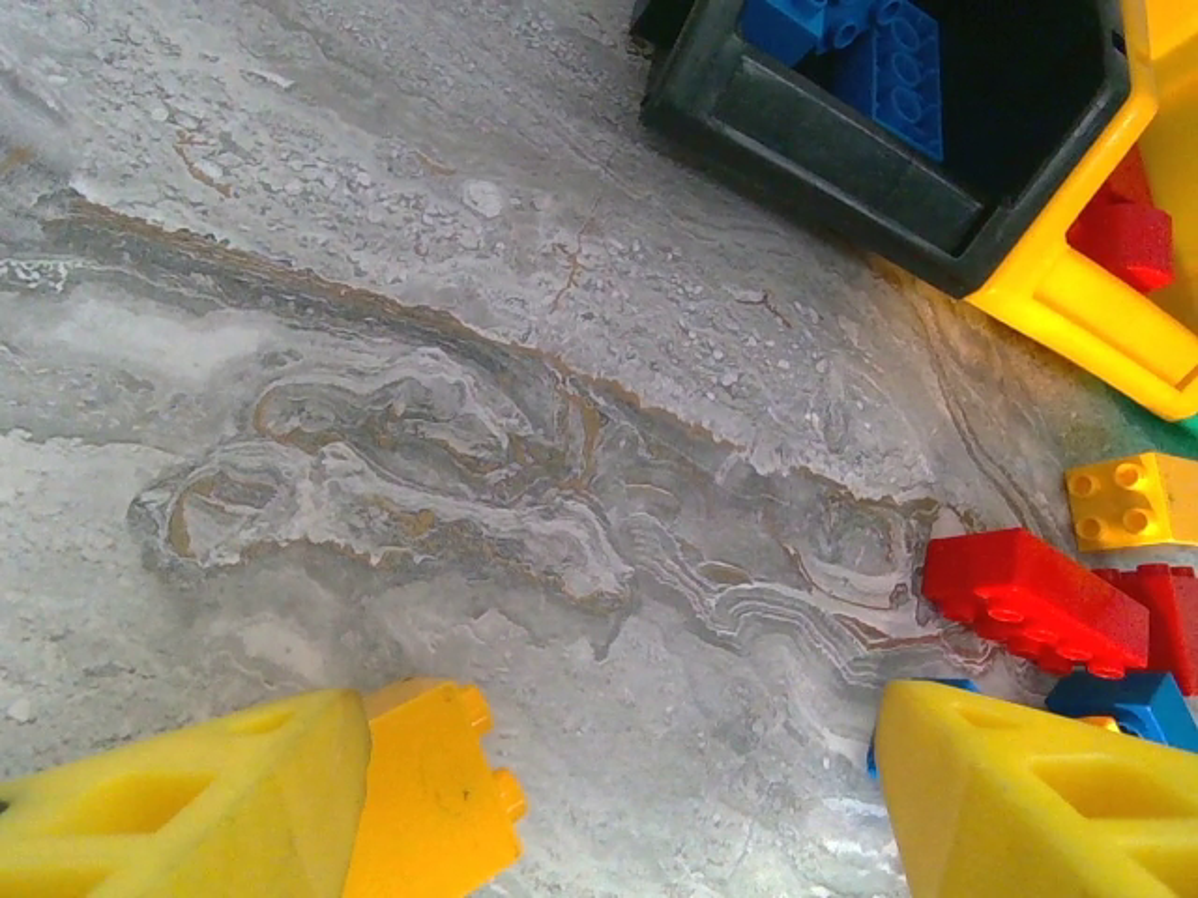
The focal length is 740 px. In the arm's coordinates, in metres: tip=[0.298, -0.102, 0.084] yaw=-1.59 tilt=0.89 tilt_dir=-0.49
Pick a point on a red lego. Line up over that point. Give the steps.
Red lego: pixel (1004, 584)
Where the gripper would land: (499, 717)
Error right in the picture ≈ 0.145 m
Error up in the picture ≈ 0.032 m
Picture right, in the arm's axes = (cos(yaw), sin(yaw)) = (cos(-1.59), sin(-1.59)) = (-0.019, -1.000)
Picture up, in the arm's axes = (-sin(yaw), cos(yaw)) = (1.000, -0.019)
Move = error right × picture right + error up × picture up = 0.145 × (-0.019, -1.000) + 0.032 × (1.000, -0.019) = (0.029, -0.146) m
New position = tip + move = (0.298, -0.102) + (0.029, -0.146) = (0.327, -0.248) m
Length of the move = √(0.029² + (-0.146)²) = 0.149 m
Lined up before the move (within 0.02 m)? 0.149 ≥ 0.02, so no
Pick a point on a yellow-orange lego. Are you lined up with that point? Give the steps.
Yellow-orange lego: pixel (1133, 500)
Where the gripper would land: (499, 717)
Error right in the picture ≈ 0.233 m
Error up in the picture ≈ 0.067 m
Picture right, in the arm's axes = (cos(yaw), sin(yaw)) = (cos(-1.59), sin(-1.59)) = (-0.019, -1.000)
Picture up, in the arm's axes = (-sin(yaw), cos(yaw)) = (1.000, -0.019)
Move = error right × picture right + error up × picture up = 0.233 × (-0.019, -1.000) + 0.067 × (1.000, -0.019) = (0.063, -0.234) m
New position = tip + move = (0.298, -0.102) + (0.063, -0.234) = (0.361, -0.336) m
Length of the move = √(0.063² + (-0.234)²) = 0.242 m
Lined up (within 0.02 m)? 0.242 ≥ 0.02, so no
